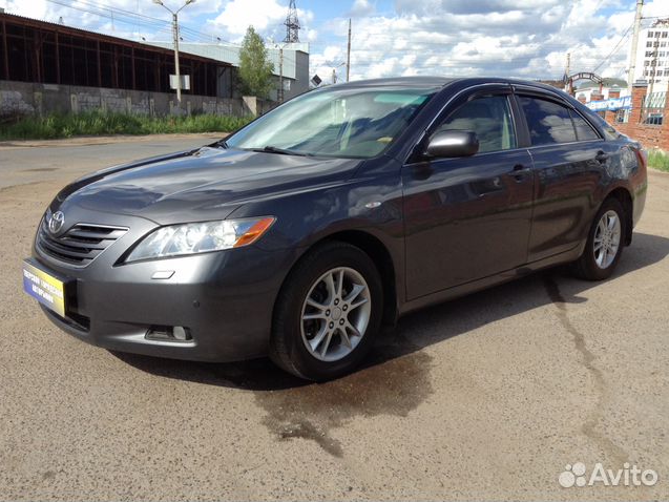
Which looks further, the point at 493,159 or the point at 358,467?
the point at 493,159

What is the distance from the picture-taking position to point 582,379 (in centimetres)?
345

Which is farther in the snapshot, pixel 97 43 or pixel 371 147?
pixel 97 43

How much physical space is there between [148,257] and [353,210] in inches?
42.1

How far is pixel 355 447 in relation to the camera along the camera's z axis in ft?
8.92

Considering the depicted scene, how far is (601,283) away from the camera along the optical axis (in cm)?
540

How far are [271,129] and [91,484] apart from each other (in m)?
2.81

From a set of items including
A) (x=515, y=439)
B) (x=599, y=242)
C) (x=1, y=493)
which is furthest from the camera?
(x=599, y=242)

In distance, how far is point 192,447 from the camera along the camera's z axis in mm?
2699

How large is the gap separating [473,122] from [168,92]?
46.8 metres

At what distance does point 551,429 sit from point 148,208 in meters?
2.19

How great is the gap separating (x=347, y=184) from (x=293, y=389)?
3.69 ft

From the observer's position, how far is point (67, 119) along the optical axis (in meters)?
31.2

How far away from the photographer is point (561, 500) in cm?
240

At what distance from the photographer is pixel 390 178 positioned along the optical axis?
349cm

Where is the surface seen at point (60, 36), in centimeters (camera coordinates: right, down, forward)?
(-1687, -1322, 3811)

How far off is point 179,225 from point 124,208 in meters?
0.36

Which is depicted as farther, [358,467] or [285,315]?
[285,315]

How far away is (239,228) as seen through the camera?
2898 mm

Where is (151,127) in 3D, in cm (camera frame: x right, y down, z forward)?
(-1067, -720, 3615)

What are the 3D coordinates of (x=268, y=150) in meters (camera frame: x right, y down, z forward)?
(-0.44, -0.66, 4.09)

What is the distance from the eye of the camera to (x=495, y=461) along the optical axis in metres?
2.64

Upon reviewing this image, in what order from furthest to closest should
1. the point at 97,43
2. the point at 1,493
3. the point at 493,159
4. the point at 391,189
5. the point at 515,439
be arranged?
the point at 97,43, the point at 493,159, the point at 391,189, the point at 515,439, the point at 1,493
